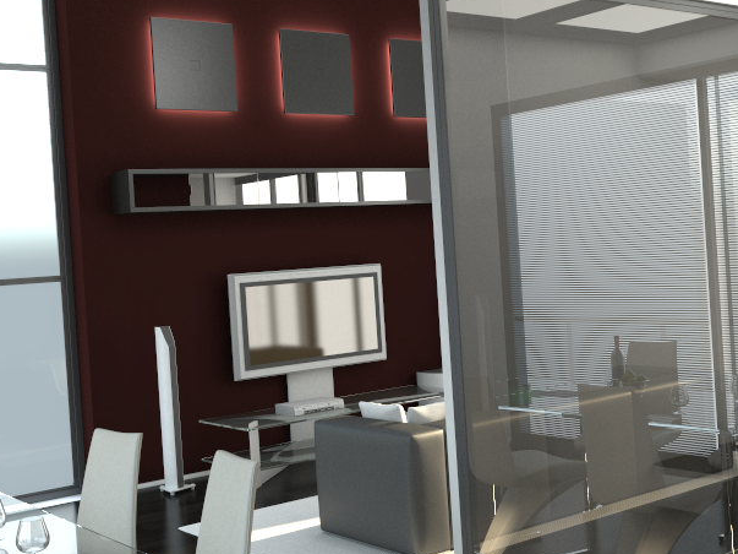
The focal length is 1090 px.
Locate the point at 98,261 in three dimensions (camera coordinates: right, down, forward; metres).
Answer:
(-1.92, -0.11, 7.82)

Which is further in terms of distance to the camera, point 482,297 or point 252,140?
point 252,140

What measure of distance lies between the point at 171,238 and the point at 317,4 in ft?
7.76

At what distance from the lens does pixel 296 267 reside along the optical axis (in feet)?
28.9

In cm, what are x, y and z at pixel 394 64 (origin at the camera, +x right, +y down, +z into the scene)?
(22, -184, 936)

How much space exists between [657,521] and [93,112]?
563 cm

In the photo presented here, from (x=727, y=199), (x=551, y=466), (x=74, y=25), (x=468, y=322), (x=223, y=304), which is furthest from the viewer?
(x=223, y=304)

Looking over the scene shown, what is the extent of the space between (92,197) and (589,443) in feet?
16.8

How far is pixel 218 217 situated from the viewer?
27.5 feet

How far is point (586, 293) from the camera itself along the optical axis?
3537mm

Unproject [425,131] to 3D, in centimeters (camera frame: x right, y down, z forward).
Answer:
(50, -129, 961)

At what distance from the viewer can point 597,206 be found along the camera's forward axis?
347 centimetres

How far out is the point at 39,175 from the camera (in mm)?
7799

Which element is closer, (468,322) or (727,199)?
(727,199)

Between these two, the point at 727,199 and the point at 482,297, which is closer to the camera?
the point at 727,199

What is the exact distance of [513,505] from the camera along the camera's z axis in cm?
389

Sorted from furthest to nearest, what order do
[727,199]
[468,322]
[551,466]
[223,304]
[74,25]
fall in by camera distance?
[223,304] → [74,25] → [468,322] → [551,466] → [727,199]

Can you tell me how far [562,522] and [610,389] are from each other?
1.76 feet

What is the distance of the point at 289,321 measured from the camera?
8.52 metres

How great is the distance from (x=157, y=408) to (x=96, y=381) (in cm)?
52

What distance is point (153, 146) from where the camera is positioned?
26.5ft

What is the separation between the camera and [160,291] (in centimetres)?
810

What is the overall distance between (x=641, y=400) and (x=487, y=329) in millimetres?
728
